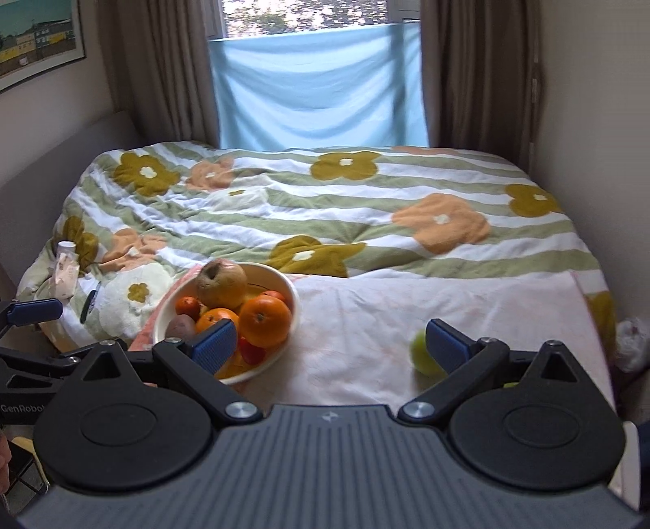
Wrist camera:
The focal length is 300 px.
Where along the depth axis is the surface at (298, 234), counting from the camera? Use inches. Depth: 34.3 inches.
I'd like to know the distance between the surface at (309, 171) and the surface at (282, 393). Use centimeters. Approximately 95.0 centimeters.
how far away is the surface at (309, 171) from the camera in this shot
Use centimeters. The camera is 113.8 centimeters from the surface at (309, 171).
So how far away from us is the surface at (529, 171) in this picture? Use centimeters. The surface at (529, 171) sits about 122.8 centimeters away.
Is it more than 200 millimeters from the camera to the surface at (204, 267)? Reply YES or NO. YES
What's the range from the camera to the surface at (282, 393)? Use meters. Estimated at 0.308 meters.
